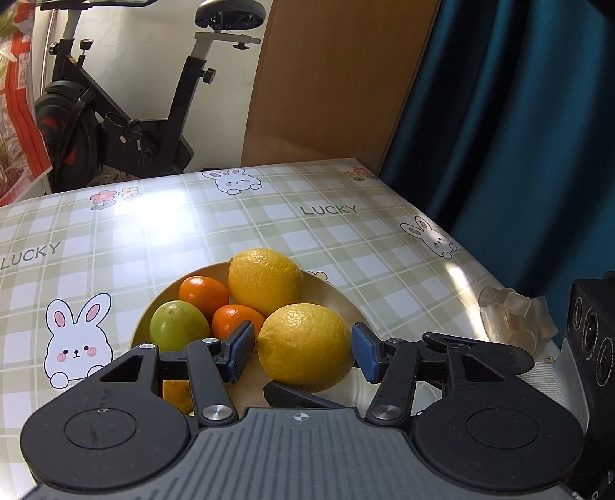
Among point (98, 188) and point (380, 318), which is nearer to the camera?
point (380, 318)

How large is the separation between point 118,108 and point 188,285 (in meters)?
0.94

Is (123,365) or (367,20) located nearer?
(123,365)

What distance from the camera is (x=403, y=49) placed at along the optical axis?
0.43 meters

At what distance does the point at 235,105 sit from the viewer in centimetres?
109.5

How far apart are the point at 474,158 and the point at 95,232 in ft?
1.98

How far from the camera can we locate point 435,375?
0.09m

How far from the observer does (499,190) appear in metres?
0.38

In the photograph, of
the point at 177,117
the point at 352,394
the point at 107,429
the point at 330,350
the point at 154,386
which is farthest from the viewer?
the point at 177,117

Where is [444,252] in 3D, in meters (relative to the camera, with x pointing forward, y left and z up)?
(0.398, -0.218, 0.012)

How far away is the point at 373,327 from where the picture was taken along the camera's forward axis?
0.881ft

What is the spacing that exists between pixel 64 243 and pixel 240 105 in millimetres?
1072

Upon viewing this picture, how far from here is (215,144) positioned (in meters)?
1.19

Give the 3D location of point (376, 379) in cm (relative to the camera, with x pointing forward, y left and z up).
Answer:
(10.0, -2.9, -4.5)

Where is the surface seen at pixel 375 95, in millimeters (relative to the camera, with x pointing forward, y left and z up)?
(502, -152, 334)

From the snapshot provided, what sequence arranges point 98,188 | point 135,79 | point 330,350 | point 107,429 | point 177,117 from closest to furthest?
point 107,429
point 330,350
point 98,188
point 177,117
point 135,79

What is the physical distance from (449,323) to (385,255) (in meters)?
0.12

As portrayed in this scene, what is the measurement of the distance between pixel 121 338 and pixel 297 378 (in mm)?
159

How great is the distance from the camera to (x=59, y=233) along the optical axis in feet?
0.84

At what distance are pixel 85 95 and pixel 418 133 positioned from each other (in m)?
1.06

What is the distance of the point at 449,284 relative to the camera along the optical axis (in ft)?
1.13

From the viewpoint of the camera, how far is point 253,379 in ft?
0.66

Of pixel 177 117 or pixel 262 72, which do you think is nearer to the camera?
pixel 262 72
